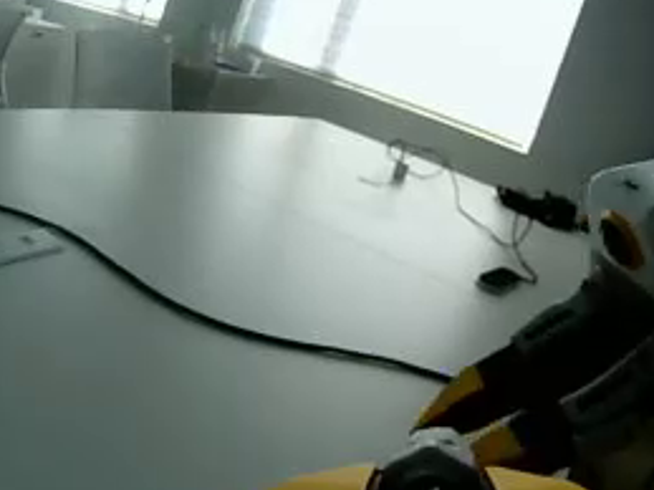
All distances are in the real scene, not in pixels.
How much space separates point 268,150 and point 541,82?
1.49 m

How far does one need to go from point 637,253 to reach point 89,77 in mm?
1903

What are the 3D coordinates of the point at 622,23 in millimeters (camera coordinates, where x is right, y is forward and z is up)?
(1247, 1915, 972)

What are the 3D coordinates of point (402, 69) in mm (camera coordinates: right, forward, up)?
(366, 2593, 891)

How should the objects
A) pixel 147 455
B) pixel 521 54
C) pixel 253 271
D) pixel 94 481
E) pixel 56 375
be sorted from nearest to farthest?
pixel 94 481 < pixel 147 455 < pixel 56 375 < pixel 253 271 < pixel 521 54

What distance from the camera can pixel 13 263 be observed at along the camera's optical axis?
504mm

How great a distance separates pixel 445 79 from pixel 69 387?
242.3 centimetres

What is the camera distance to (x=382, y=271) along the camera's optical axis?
804 millimetres

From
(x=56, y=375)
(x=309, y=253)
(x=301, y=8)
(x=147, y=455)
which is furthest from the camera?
(x=301, y=8)

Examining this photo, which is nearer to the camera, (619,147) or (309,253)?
(309,253)

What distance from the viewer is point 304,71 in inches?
111.70

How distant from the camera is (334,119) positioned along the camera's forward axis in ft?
9.11

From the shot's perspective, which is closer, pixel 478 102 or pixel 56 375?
pixel 56 375

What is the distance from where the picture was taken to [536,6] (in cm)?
217.0

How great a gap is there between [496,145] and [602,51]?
654 millimetres

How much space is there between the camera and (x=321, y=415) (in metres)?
0.44

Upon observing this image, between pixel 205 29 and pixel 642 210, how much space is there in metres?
3.41

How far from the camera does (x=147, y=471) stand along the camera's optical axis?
33.0 cm

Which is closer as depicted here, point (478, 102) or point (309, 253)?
point (309, 253)

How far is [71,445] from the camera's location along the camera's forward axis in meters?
0.33

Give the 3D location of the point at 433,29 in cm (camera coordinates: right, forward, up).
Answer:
(49.9, 246.7, 107.6)

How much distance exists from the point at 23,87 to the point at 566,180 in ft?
10.34

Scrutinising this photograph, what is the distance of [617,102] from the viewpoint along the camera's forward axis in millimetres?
1989
